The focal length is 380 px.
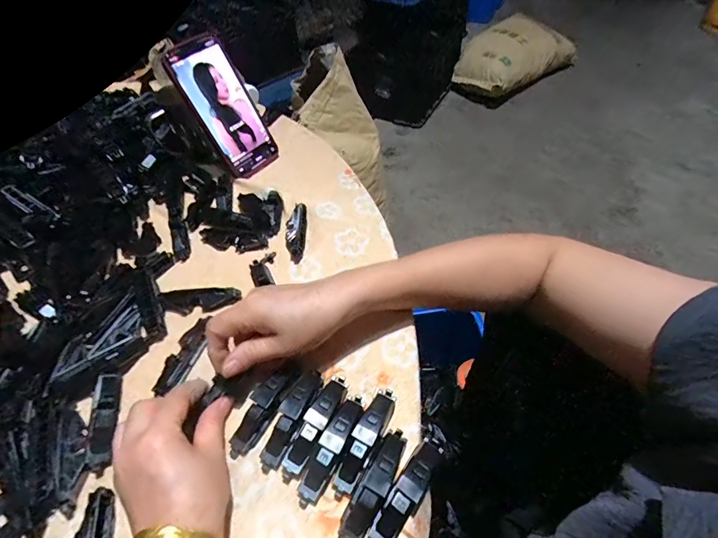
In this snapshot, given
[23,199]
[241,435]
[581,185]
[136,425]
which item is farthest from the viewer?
[581,185]

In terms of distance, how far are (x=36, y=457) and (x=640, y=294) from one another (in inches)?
18.52

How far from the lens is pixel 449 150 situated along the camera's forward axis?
1.553 metres

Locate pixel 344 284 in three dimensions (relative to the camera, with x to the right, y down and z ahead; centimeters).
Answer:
(-1.2, 1.3, 30.9)

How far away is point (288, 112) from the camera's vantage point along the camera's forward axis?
2.942 feet

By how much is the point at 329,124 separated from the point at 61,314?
69.6 centimetres

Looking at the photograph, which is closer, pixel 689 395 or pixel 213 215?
pixel 689 395

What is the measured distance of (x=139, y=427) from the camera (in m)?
0.257

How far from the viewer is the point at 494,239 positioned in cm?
36.3

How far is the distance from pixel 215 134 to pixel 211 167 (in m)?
0.055

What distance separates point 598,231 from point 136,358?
1.497 metres

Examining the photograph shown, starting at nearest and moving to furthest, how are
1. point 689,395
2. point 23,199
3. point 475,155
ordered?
point 689,395
point 23,199
point 475,155

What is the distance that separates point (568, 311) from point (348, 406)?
0.203 meters

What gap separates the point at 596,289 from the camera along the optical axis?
0.316m

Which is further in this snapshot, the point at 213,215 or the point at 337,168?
the point at 337,168

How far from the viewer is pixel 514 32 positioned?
134.6cm

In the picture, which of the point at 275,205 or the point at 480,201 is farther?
the point at 480,201

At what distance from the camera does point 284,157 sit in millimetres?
519

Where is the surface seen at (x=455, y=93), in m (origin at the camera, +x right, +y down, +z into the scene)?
(0.392, -0.714, 1.557)

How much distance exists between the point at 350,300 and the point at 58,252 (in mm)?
356

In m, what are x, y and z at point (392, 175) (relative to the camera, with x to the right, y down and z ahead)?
(0.127, -0.355, 1.457)

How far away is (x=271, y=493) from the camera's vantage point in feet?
0.915

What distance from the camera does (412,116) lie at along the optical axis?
155.4cm
